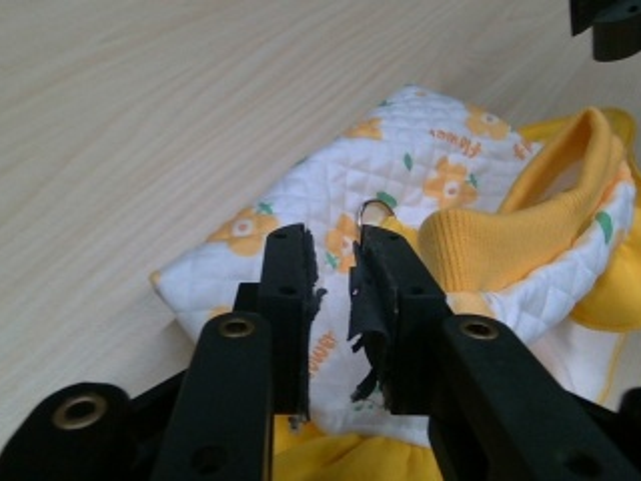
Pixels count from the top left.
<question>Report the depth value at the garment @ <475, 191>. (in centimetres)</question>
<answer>Maybe 21.8 cm.</answer>
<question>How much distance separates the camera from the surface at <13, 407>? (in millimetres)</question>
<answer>That's 146 mm.</answer>
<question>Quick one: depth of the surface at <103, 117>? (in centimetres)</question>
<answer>23.0 cm from the camera.</answer>
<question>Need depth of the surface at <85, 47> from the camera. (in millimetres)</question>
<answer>It's 260 mm away.</answer>
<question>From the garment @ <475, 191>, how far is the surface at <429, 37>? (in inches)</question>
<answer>Close to 7.3 in.</answer>
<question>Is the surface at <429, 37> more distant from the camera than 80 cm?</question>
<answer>no</answer>
